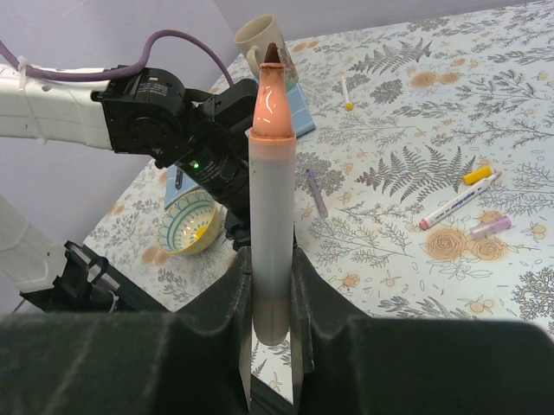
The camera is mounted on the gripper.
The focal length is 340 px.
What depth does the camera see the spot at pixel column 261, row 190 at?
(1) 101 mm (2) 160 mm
(1)
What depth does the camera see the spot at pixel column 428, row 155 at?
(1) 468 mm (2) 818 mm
(1)
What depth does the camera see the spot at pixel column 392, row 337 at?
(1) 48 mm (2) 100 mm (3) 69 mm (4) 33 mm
(4)
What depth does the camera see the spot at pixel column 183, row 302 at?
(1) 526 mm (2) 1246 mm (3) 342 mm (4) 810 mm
(1)
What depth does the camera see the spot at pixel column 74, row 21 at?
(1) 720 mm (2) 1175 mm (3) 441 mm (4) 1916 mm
(1)
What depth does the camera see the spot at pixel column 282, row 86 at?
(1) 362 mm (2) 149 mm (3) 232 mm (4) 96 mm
(4)
